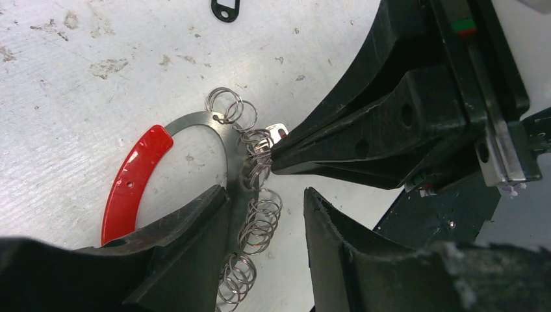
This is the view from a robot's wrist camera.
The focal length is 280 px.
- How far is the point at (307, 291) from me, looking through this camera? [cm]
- I'd say 22.4 cm.
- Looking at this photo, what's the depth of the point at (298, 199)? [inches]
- Depth: 9.1 in.
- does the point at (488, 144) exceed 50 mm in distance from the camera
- Yes
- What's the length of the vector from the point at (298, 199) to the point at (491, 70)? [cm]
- 16.5 cm
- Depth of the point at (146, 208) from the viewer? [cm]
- Its depth is about 17.4 cm.
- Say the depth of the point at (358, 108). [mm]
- About 131 mm from the camera.
